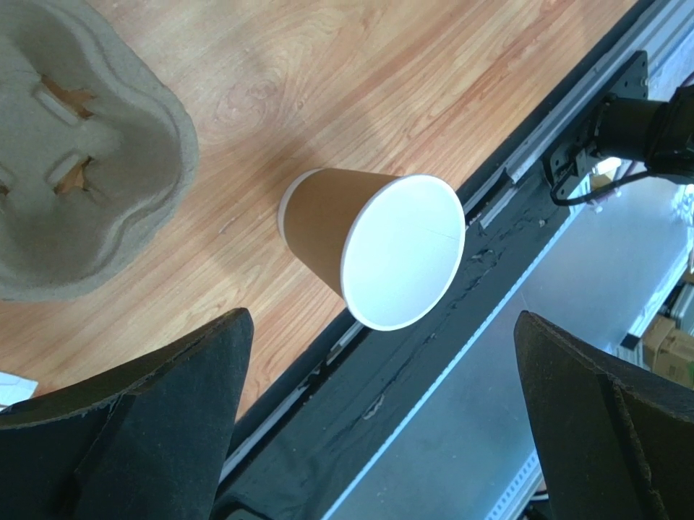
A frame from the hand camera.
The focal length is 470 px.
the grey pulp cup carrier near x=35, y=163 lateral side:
left
